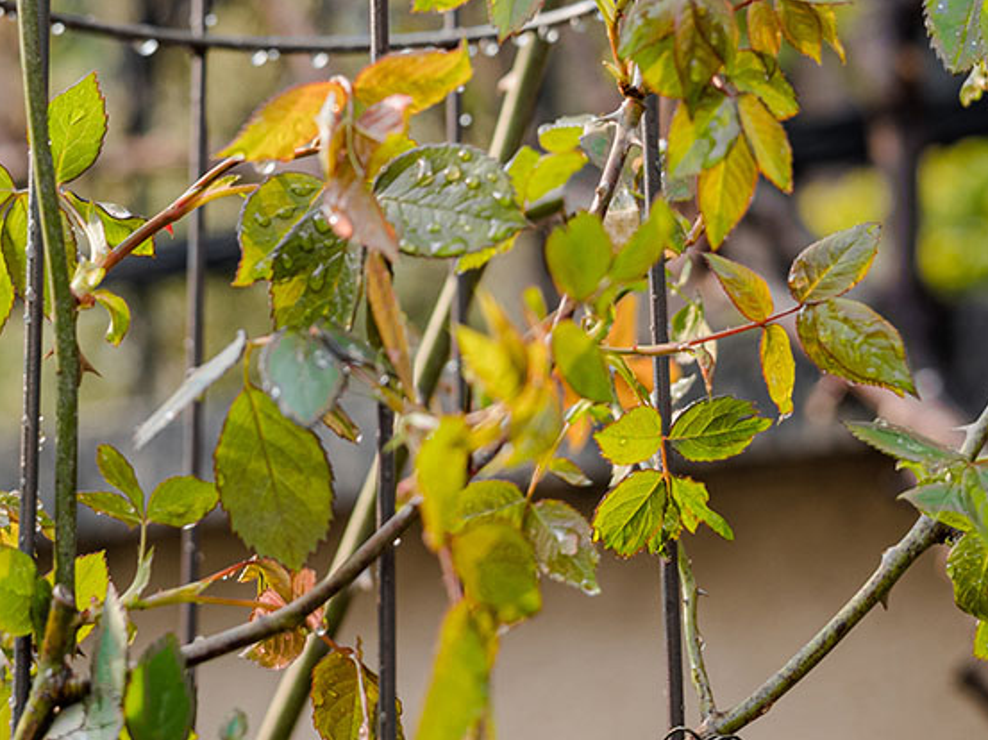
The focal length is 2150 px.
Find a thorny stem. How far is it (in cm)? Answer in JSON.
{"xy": [703, 338], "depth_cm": 65.6}
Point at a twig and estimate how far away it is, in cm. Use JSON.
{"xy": [308, 597], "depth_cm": 61.3}
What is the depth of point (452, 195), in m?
0.584
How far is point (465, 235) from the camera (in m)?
0.574
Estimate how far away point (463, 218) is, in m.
0.577
